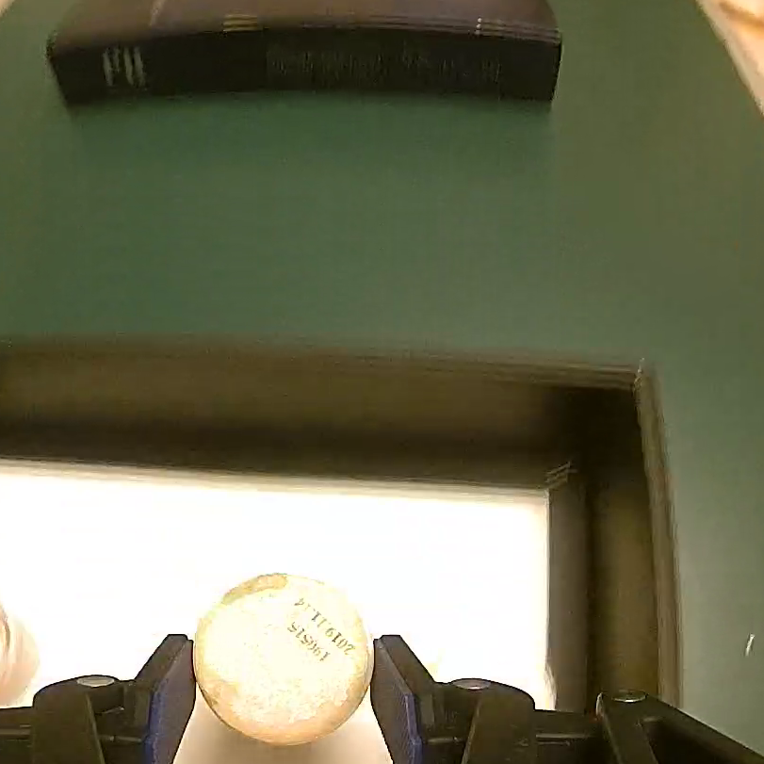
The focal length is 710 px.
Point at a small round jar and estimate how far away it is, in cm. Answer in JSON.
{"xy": [282, 659], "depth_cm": 12.7}
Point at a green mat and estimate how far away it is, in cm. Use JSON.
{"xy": [287, 231], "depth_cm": 29.1}
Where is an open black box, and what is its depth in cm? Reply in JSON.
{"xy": [259, 391], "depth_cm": 21.5}
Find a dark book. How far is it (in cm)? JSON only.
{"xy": [307, 13], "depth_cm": 29.1}
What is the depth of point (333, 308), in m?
0.271
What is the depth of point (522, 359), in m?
0.188
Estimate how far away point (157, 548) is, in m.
0.236
